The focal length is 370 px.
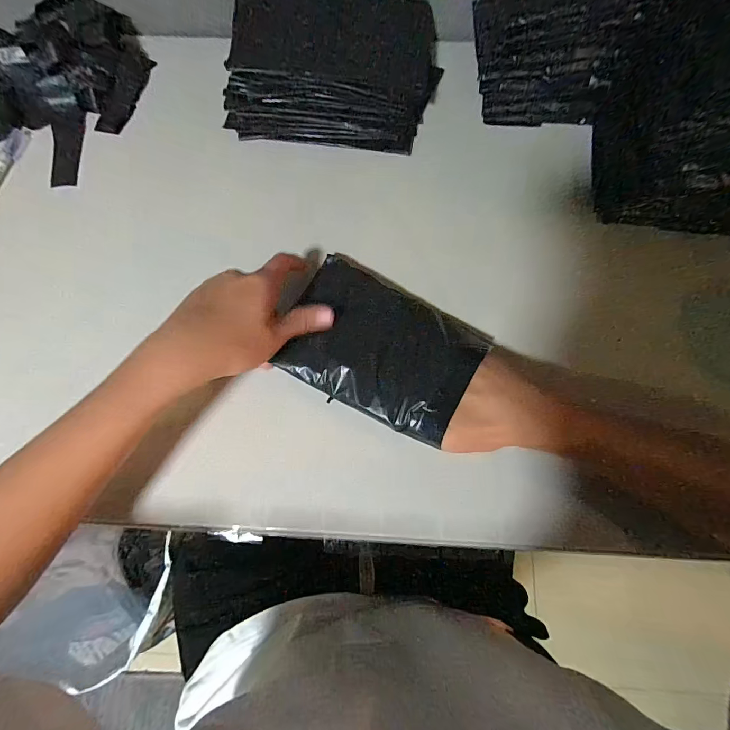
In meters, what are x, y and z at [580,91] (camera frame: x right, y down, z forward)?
(0.234, -0.298, 0.403)

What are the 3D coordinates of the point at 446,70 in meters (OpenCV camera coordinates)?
(0.101, -0.365, 0.460)

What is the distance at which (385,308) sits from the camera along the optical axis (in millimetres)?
359

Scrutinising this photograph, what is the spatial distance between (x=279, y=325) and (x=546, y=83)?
1.292ft

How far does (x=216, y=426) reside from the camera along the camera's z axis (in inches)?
13.77

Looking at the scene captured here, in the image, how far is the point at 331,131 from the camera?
428mm

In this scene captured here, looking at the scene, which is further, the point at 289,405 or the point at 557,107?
the point at 557,107

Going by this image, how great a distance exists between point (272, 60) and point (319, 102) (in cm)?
5.9

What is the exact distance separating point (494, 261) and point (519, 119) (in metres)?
0.161

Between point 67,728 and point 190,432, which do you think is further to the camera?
point 190,432

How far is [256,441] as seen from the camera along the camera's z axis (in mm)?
354

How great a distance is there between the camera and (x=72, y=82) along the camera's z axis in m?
0.434

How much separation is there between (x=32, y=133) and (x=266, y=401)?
0.443 m

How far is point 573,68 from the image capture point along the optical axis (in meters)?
0.388

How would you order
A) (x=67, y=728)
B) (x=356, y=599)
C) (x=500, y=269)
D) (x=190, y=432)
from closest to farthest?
1. (x=67, y=728)
2. (x=190, y=432)
3. (x=356, y=599)
4. (x=500, y=269)

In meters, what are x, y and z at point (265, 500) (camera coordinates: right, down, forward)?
(-0.092, 0.126, 0.344)

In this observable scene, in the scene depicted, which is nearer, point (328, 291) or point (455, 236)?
point (328, 291)

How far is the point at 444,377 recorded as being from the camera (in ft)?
1.047

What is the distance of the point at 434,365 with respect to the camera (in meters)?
0.327

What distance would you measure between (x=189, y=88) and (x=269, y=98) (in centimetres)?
15.5

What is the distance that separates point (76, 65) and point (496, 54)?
18.82 inches

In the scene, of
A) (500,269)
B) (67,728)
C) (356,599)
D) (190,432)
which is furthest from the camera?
(500,269)

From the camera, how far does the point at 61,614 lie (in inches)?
23.34
